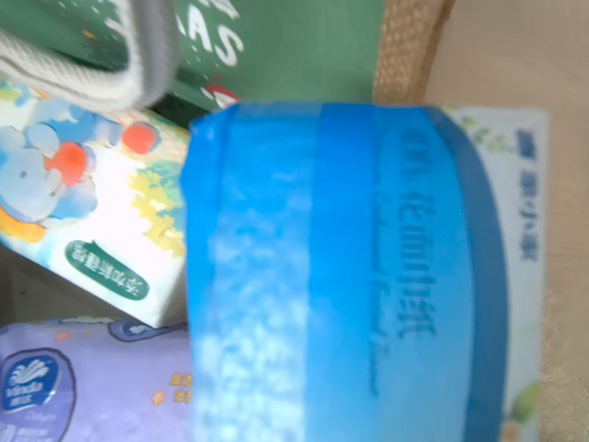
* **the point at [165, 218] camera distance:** 17.4cm.
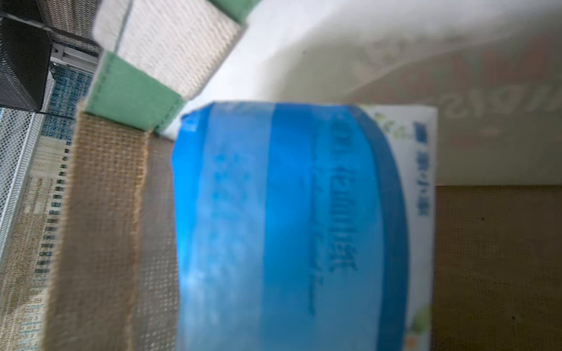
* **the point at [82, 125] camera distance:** 11.1cm.
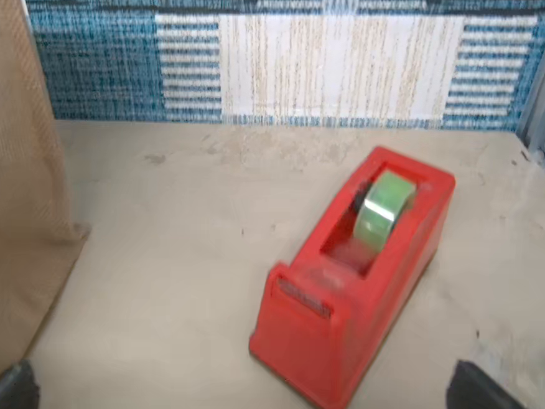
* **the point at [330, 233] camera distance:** 25.9cm.
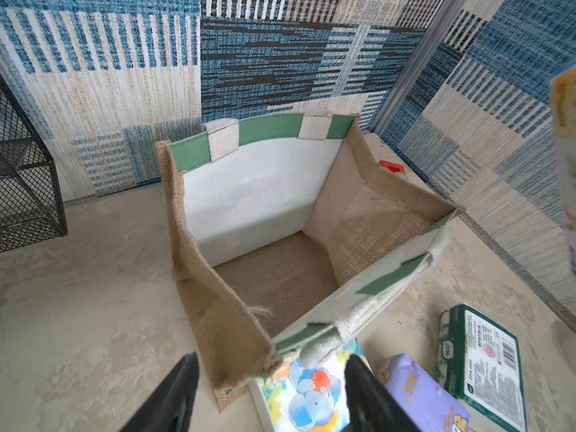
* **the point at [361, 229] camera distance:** 32.2cm.
